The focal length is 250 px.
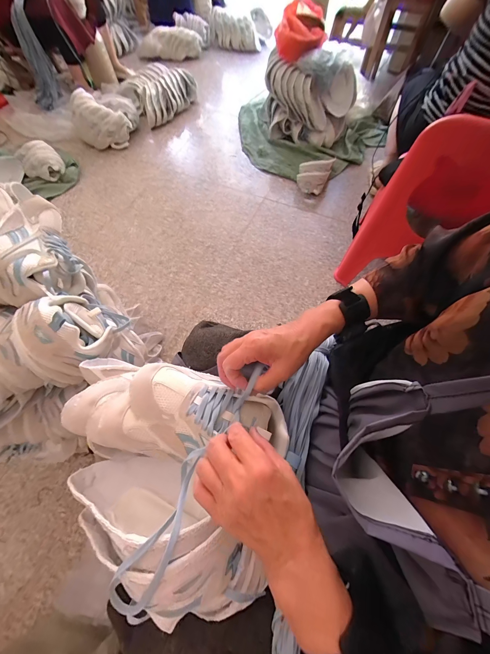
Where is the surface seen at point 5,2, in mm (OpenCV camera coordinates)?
(-1327, -1796, 1400)

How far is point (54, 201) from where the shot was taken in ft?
4.173

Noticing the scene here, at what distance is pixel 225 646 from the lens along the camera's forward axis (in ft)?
0.990

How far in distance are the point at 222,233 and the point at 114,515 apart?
107.4 cm

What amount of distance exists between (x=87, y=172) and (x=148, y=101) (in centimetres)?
59.2

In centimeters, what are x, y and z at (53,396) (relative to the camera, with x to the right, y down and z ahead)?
(-40.5, 14.8, 53.6)

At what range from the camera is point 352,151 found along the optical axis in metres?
1.385

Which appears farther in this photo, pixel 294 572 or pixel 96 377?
pixel 96 377

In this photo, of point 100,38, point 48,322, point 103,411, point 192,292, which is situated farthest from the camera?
point 100,38

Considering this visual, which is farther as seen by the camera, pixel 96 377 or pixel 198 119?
pixel 198 119

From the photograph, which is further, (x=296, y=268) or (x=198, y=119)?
(x=198, y=119)

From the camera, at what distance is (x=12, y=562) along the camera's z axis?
0.672 meters

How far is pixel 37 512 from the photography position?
71.3cm

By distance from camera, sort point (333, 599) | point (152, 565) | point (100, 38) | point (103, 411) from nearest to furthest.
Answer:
point (333, 599) < point (152, 565) < point (103, 411) < point (100, 38)

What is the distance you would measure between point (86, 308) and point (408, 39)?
2.422 m

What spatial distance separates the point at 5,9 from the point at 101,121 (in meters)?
0.914

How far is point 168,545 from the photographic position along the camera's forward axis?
0.857 ft

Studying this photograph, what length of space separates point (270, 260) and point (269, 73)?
1078mm

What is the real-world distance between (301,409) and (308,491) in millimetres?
114

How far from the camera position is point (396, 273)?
322mm

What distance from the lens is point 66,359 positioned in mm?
407

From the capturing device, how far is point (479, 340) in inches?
8.09

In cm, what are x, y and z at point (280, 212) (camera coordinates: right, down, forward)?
(17.3, -55.2, 122.5)
